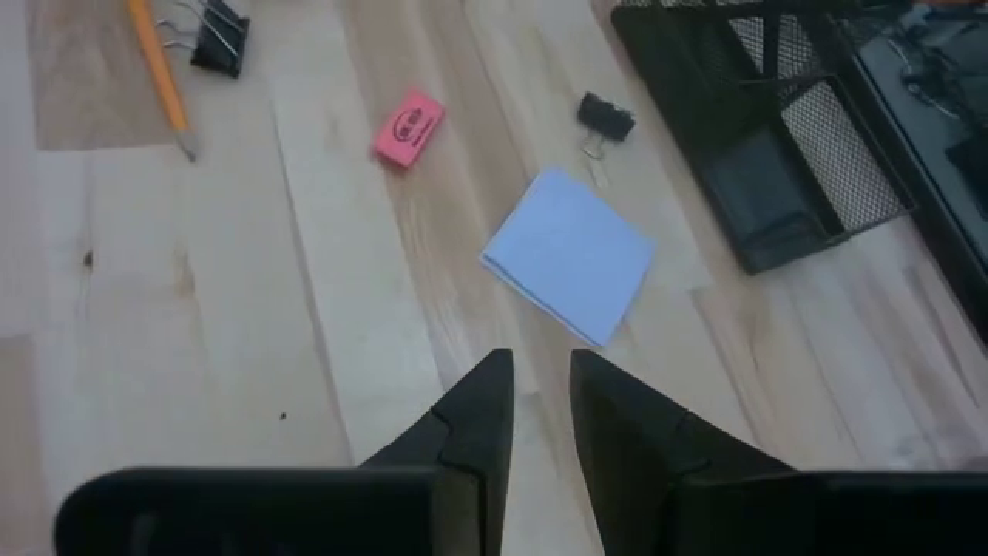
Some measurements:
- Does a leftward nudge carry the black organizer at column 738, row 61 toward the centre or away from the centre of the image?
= toward the centre
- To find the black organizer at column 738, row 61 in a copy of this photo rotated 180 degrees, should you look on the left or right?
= left
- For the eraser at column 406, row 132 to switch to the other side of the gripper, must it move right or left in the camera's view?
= right
